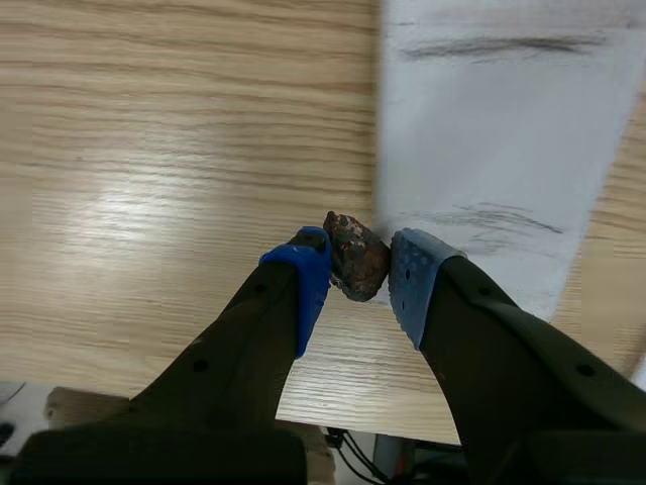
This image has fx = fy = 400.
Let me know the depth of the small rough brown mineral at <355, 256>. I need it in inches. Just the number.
5.2

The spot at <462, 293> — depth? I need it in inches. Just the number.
3.9

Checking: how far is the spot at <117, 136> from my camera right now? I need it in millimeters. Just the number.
132

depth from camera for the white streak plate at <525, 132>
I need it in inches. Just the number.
3.9

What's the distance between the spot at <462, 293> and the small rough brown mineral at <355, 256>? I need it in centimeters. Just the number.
4.1

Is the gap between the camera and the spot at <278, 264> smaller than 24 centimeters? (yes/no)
yes

